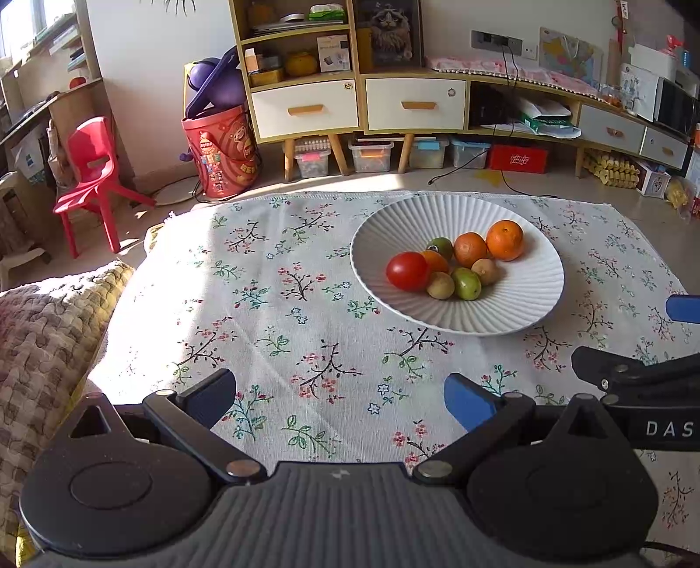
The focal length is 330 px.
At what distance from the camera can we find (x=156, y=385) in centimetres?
25.4

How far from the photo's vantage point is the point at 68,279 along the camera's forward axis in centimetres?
32.7

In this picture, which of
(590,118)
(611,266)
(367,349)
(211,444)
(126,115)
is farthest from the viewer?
(126,115)

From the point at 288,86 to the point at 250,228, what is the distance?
0.814 metres

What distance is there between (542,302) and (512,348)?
48mm

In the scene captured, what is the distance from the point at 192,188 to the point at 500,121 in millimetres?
1314

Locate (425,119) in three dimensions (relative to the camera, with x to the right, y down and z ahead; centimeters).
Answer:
(30.5, -64.1, 101.2)

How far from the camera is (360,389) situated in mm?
246

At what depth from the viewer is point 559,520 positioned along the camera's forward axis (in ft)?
0.126

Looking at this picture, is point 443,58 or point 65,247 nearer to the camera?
point 443,58

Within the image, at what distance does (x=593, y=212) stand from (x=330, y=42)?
1.028 m

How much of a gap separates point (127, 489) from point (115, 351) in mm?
301

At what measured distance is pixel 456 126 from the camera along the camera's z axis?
1023 mm

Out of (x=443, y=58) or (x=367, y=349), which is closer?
(x=367, y=349)

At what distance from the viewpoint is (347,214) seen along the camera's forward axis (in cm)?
41.4

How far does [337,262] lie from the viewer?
0.354m

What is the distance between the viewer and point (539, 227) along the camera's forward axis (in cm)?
38.6

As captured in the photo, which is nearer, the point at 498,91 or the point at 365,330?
the point at 365,330

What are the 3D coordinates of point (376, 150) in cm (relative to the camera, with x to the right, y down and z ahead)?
(13.9, -56.6, 114.7)

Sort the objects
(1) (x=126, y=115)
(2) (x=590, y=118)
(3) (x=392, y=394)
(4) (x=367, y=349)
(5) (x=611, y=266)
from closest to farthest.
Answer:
(3) (x=392, y=394)
(4) (x=367, y=349)
(5) (x=611, y=266)
(2) (x=590, y=118)
(1) (x=126, y=115)

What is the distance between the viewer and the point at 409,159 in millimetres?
1176

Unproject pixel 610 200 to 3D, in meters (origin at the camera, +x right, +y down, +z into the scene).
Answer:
(1.207, -0.442, 1.034)

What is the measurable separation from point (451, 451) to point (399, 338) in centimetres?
20.9
